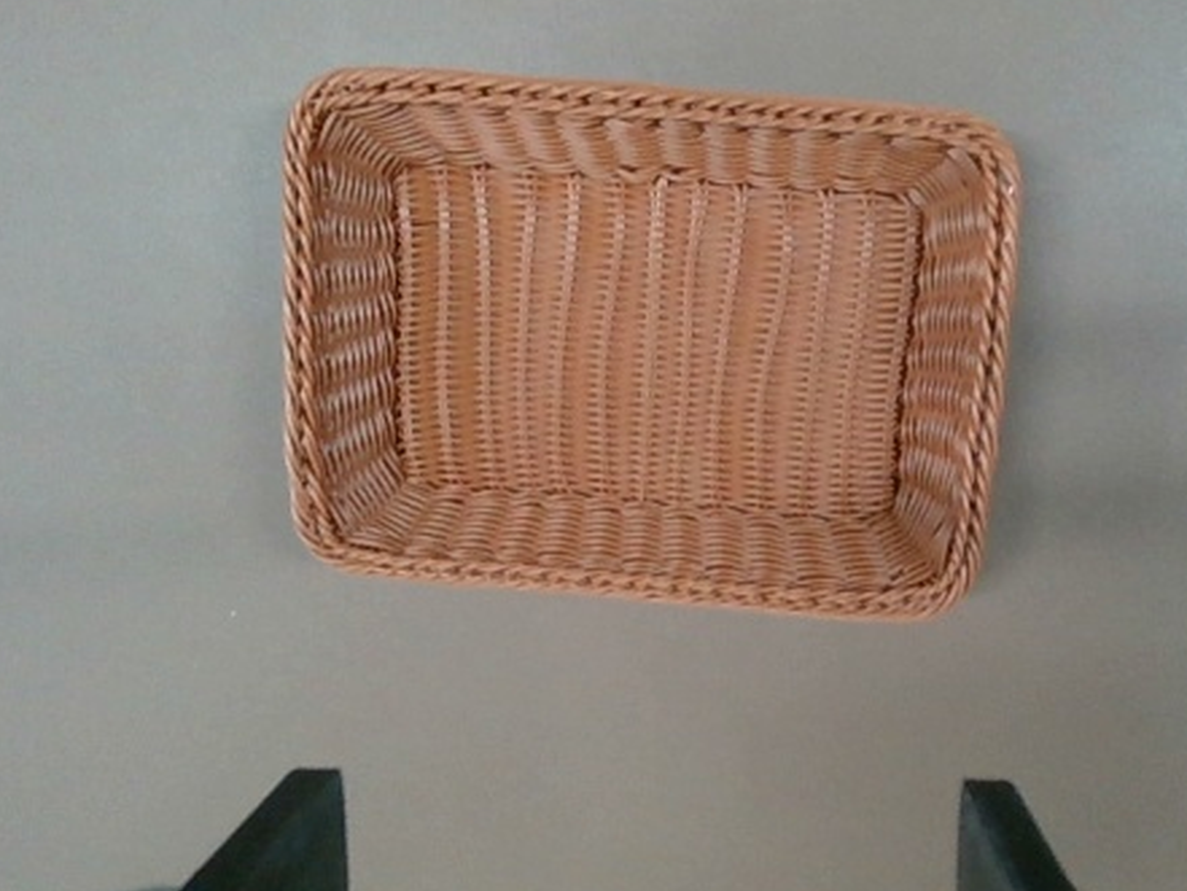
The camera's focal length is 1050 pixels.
[request] The basket at (631, 337) — depth?
(a) 1096 mm
(b) 781 mm
(c) 396 mm
(d) 556 mm
[reply] (d) 556 mm
[request] Would a 200 mm slot accommodate the basket at (631, 337) widthwise?
(a) Yes
(b) No
[reply] (b) No
[request] Quick question, how long is the basket at (631, 337)?
(a) 1341 mm
(b) 542 mm
(c) 345 mm
(d) 853 mm
[reply] (c) 345 mm
